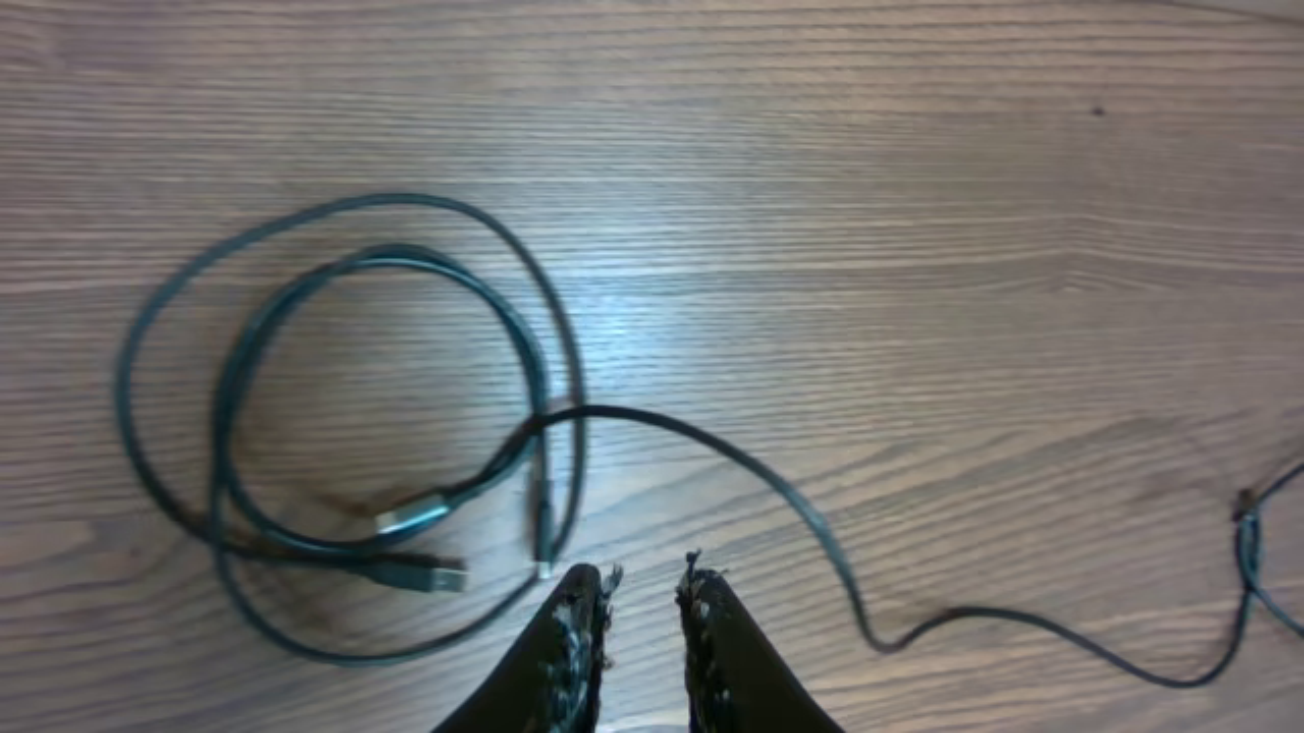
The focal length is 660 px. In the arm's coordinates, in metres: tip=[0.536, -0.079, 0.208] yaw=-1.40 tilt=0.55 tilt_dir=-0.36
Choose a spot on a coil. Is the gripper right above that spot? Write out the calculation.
Coil: at (367, 408)
Where the gripper would land: (511, 447)
Offset right in the image ≈ -0.061 m
Offset up in the image ≈ 0.018 m
Image right, in the arm's axes = (cos(yaw), sin(yaw)) = (cos(-1.40), sin(-1.40)) = (0.170, -0.985)
Image up, in the arm's axes = (-sin(yaw), cos(yaw)) = (0.985, 0.170)
Move = offset right · image right + offset up · image up = -0.061 · (0.170, -0.985) + 0.018 · (0.985, 0.170) = (0.007, 0.063) m
New position = tip + move = (0.536, -0.079) + (0.007, 0.063) = (0.543, -0.016) m
Length of the move = √(0.007² + 0.063²) = 0.063 m
Lined up (within 0.02 m)? 0.063 ≥ 0.02, so no
